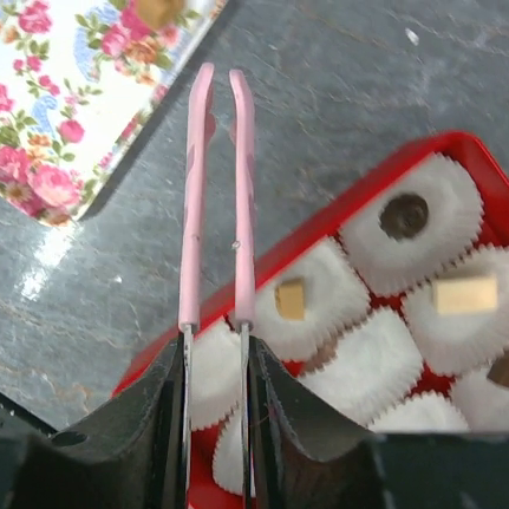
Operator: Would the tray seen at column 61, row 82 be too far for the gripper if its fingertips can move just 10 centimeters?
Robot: yep
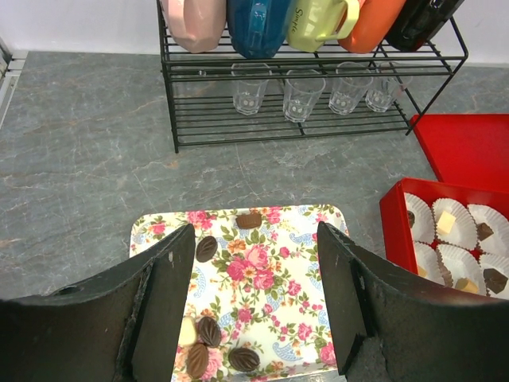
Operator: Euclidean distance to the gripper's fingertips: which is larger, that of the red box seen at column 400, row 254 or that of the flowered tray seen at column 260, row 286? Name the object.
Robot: red box
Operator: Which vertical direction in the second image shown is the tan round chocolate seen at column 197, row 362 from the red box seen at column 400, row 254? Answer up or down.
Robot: down
